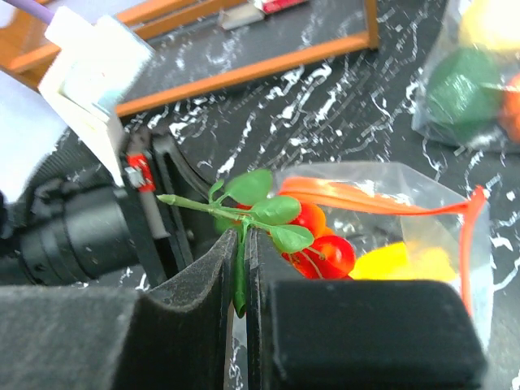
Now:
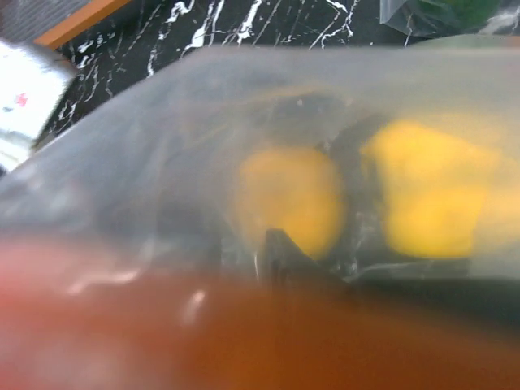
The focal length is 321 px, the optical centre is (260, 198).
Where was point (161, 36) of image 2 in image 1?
[260, 106]
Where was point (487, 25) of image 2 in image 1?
[472, 142]
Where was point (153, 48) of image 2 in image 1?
[252, 112]
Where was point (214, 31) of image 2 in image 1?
[300, 111]
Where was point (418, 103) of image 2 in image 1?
[429, 178]
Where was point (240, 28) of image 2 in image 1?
[318, 112]
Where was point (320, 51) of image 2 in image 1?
[371, 137]
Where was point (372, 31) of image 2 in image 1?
[405, 131]
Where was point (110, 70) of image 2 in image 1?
[217, 120]
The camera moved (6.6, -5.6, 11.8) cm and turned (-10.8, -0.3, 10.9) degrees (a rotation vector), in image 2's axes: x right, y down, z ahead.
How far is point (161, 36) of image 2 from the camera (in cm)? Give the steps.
In image 1: (260, 106)
Lens distortion: small
Corrected for the turn = (260, 106) rotated by (10.8, 0.3, -10.9) degrees = (237, 38)
Shift in x = 237 - 161 = 76 px
Pixels from centre = 237 - 260 = -23 px
Depth = (focal length * move right - pixels from centre * move ahead) / shift = (321 * 6.6 - (-23) * 11.8) / 76 = (2118.6 - (-271.4)) / 76 = 2390 / 76 = 31.4 cm
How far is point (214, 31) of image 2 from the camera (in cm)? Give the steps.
In image 1: (300, 111)
Lens distortion: small
Corrected for the turn = (300, 111) rotated by (10.8, 0.3, -10.9) degrees = (280, 35)
Shift in x = 280 - 214 = 66 px
Pixels from centre = 280 - 260 = 20 px
Depth = (focal length * move right - pixels from centre * move ahead) / shift = (321 * 6.6 - 20 * 11.8) / 66 = (2118.6 - 236) / 66 = 1882.6 / 66 = 28.5 cm
